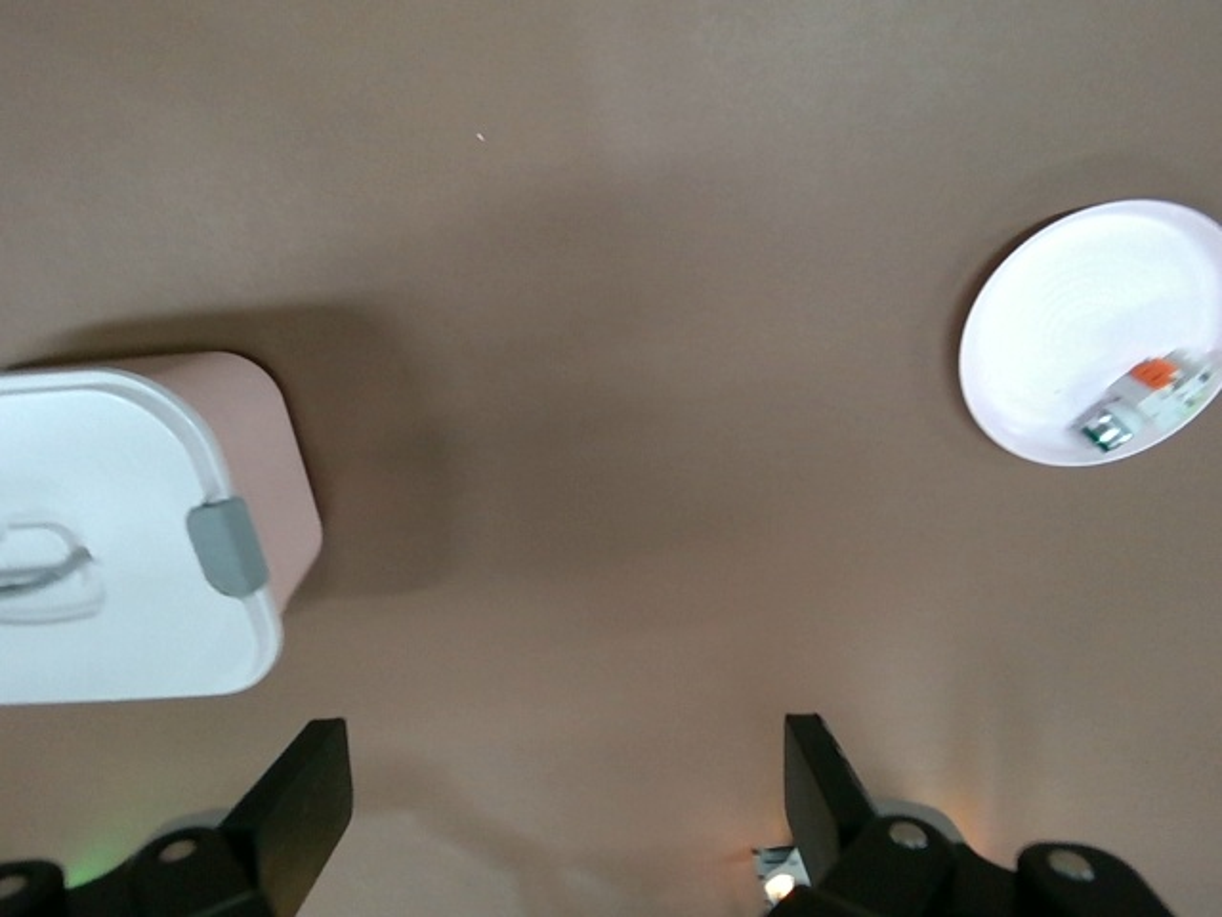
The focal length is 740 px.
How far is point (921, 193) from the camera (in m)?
0.489
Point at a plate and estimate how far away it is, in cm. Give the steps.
Pixel: (1114, 287)
Edge pixels: (1091, 207), (1091, 465)
Size in pixels = 465 − 207 = 258 px
Real size ≈ 18.2 cm
Distance = focal length × real size / size in pixels = 740 × 18.2 / 258 = 52.2 cm
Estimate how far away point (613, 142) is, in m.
0.490
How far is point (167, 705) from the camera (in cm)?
73.2
